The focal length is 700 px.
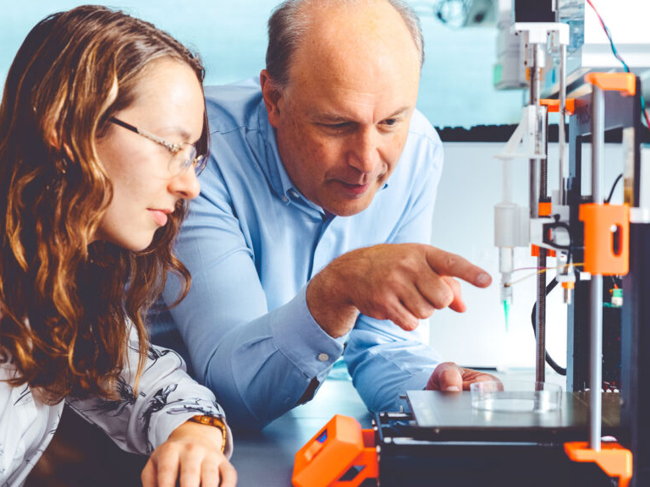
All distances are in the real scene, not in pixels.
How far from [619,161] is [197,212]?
1390mm

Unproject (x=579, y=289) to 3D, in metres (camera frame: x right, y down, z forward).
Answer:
(0.38, 0.07, 1.06)

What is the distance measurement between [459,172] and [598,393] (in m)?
1.48

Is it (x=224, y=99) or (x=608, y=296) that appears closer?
(x=608, y=296)

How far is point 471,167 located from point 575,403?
138 cm

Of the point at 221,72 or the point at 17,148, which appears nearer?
the point at 17,148

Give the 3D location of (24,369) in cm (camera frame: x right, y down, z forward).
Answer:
(-40, 17, 91)

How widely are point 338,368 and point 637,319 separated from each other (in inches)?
57.9

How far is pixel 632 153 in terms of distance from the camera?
829 mm

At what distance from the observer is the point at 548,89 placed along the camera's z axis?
5.64 ft

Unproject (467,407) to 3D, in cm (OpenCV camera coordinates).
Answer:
(19, 22, 92)

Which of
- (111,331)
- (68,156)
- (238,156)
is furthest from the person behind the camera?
(238,156)

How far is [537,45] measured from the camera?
3.21 feet

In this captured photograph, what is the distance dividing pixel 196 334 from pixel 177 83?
1.52 feet

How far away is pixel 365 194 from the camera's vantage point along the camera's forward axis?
1425mm

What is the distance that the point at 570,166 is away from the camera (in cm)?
103

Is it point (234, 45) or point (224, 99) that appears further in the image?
point (234, 45)

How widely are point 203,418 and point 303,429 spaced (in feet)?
0.71

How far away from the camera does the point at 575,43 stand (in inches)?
64.0

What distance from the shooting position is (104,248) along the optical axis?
116 centimetres

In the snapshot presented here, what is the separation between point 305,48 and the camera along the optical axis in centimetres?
134

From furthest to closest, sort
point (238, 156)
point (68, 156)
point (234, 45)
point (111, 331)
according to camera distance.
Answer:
point (234, 45)
point (238, 156)
point (111, 331)
point (68, 156)

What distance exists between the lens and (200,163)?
1214 millimetres
